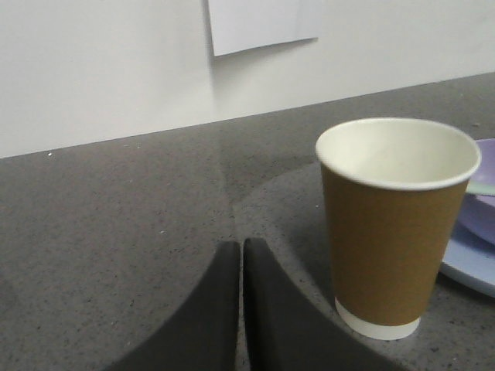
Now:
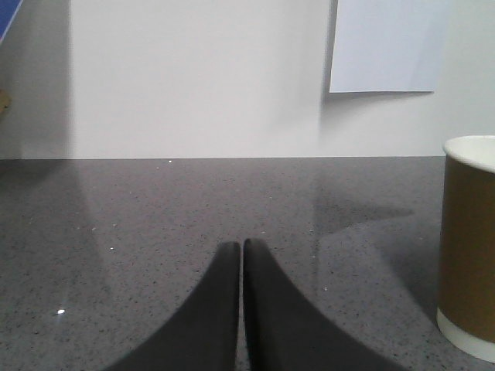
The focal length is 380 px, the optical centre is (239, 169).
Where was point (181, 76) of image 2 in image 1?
[39, 53]
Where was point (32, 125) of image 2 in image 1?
out of view
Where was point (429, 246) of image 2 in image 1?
[325, 214]
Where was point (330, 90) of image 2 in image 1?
[215, 54]
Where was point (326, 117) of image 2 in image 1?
[216, 80]
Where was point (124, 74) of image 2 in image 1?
out of view
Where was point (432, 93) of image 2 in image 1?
[317, 39]
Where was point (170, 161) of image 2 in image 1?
[50, 153]
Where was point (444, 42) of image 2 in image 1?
out of view
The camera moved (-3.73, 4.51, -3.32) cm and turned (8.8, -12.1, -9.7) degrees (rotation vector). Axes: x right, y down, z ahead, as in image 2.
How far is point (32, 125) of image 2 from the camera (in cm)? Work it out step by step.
Same point in image 1: out of view, so can't triangulate
Depth ≈ 65.0 cm
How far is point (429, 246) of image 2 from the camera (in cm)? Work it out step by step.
Same point in image 1: (325, 214)
Lens distortion: small
Without the rotation = (325, 214) rotated by (-8.8, 12.1, 9.7) degrees = (404, 303)
Parallax in y = 303 - 246 = 57 px
Pixels from centre = 303 - 169 = 134 px
Depth = (focal length * move down - pixels from centre * move ahead) / parallax = (380 * 4.51 - 134 * (-3.32)) / 57 = (1713.8 - (-444.88)) / 57 = 2158.68 / 57 = 37.9 cm
